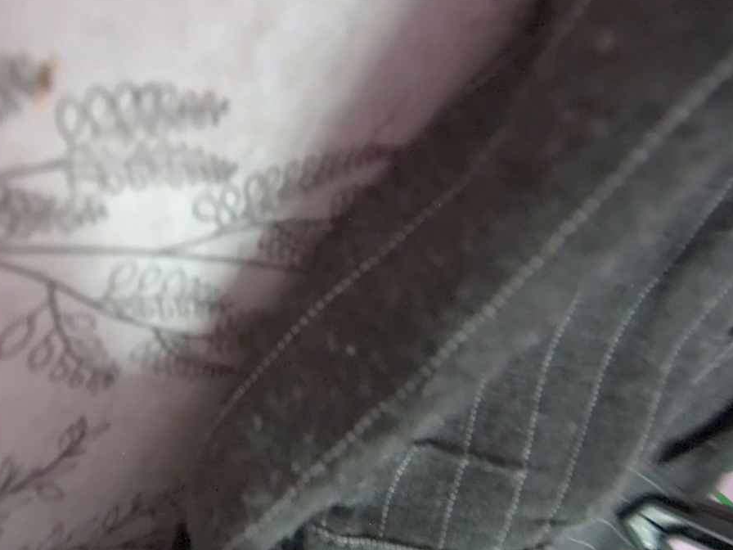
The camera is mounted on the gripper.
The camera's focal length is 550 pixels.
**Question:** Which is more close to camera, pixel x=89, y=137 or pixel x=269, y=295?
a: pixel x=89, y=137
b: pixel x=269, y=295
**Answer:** a

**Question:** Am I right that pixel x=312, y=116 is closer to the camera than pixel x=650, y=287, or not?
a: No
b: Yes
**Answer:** b

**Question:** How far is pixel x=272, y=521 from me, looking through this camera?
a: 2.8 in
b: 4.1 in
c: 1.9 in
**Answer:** a

